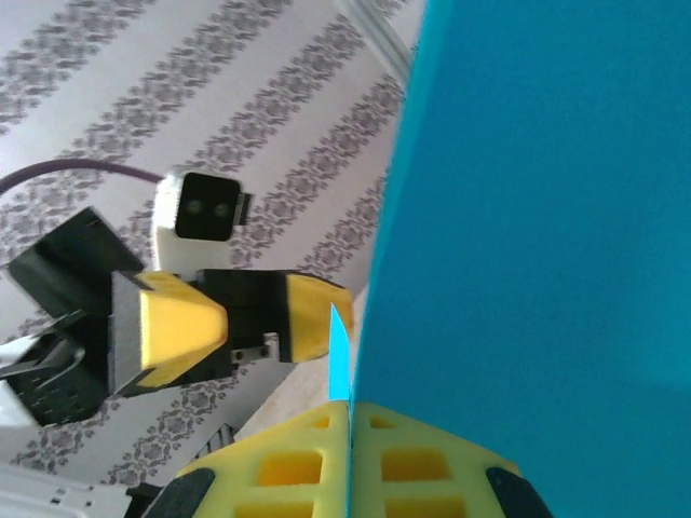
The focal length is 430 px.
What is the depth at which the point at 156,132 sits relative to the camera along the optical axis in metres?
0.689

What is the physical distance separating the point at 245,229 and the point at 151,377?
1.940 feet

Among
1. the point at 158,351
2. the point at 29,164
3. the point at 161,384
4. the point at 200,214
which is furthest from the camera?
the point at 29,164

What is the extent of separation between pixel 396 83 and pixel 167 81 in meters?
0.419

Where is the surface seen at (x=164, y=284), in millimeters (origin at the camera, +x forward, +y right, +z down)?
(202, -86, 10)

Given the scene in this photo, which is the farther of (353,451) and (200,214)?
(200,214)

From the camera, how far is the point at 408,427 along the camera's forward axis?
7.7 cm

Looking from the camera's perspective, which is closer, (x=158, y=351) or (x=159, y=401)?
(x=158, y=351)

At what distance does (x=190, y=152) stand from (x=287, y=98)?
19.7cm

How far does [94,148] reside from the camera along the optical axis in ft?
2.170

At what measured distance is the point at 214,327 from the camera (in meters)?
0.180

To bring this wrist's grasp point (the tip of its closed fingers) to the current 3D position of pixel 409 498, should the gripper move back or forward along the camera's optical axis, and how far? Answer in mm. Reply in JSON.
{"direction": "back", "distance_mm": 35}

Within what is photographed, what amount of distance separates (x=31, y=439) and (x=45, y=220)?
359 mm

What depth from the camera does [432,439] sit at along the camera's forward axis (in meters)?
0.073

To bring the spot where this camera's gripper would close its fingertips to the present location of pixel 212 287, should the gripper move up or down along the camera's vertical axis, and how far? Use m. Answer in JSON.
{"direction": "up", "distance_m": 0.021}

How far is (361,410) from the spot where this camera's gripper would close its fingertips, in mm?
11

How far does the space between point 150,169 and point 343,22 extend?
439 mm

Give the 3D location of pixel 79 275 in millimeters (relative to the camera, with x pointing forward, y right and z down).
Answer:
(278, -176, 8)

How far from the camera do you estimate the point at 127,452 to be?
2.419 ft

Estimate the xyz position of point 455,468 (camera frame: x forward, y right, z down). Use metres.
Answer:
(0.065, 0.017, 0.031)

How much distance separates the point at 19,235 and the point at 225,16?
1.561ft

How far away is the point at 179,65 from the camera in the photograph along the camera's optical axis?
2.262ft

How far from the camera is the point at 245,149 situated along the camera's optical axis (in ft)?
2.440

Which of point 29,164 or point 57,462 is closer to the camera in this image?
point 29,164

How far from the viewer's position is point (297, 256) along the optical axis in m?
0.801

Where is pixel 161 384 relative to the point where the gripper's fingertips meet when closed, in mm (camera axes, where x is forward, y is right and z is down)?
(108, -88, 22)

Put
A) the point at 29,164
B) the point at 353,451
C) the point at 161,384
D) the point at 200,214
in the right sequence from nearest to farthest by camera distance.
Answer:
the point at 353,451
the point at 161,384
the point at 200,214
the point at 29,164
